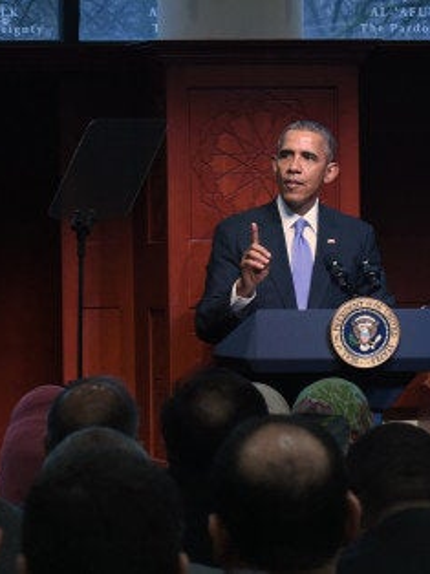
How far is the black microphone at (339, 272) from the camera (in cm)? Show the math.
Edges: (327, 256), (353, 295)
Physical size across the line of sight ≈ 15.9 cm
Size in the image = √((353 − 327)² + (295 − 256)²) = 47 px
Focal length ≈ 3590 px
Distance = focal length × physical size / size in the image = 3590 × 15.9 / 47 = 1214.5 cm
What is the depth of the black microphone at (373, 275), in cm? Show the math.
Edges: (367, 260), (370, 295)
Physical size across the line of sight ≈ 11.9 cm
Size in the image = √((370 − 367)² + (295 − 260)²) = 35 px
Distance = focal length × physical size / size in the image = 3590 × 11.9 / 35 = 1220.6 cm
